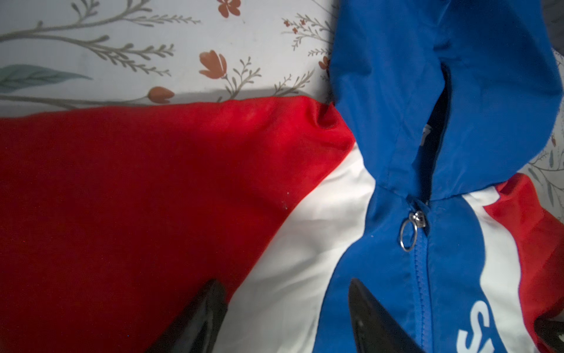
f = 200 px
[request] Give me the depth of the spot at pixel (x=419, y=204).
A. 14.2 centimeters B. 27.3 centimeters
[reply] A.
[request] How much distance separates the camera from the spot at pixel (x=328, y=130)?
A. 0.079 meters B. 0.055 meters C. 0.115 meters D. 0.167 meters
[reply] C.
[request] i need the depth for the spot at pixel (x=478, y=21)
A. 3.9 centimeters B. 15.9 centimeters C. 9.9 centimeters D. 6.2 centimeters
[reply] B.
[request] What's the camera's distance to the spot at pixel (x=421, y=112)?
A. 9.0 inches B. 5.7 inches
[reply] B.
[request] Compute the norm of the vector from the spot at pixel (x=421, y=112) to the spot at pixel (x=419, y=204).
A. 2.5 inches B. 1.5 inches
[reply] A.
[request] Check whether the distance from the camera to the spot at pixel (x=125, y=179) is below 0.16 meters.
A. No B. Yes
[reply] B.
